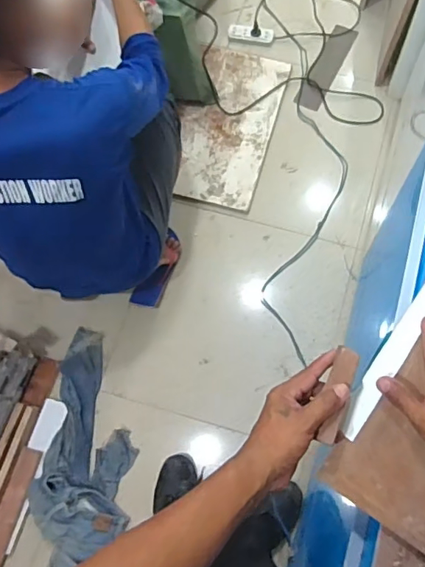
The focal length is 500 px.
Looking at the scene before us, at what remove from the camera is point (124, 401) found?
4.785 ft

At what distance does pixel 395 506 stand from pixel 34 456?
3.601 ft

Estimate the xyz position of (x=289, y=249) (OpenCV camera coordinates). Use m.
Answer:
(0.239, -0.105, 1.505)

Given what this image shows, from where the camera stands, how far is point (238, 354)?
1453 mm

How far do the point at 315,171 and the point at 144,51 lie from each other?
704 mm

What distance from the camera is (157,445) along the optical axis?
4.665ft

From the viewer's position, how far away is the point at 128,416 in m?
1.449

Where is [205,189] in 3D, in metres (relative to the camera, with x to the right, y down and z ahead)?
(-0.013, -0.296, 1.576)

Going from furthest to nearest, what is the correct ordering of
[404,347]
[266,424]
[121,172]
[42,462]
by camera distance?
[42,462], [121,172], [404,347], [266,424]

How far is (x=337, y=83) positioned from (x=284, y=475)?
1.473 metres

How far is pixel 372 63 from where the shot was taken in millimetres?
1642

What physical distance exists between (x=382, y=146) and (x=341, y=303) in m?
0.540

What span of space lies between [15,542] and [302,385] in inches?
44.44

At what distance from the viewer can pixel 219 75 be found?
65.05 inches

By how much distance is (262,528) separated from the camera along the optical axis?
108.4cm

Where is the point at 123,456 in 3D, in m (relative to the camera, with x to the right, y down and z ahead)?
(-0.227, 0.458, 1.410)

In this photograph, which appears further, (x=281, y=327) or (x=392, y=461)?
(x=281, y=327)

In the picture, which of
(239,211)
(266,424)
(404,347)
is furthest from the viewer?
(239,211)

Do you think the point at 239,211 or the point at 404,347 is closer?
the point at 404,347

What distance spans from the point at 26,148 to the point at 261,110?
95.2 centimetres

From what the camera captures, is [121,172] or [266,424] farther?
[121,172]

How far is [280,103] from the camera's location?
1.610 metres

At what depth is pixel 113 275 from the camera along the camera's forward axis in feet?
3.859
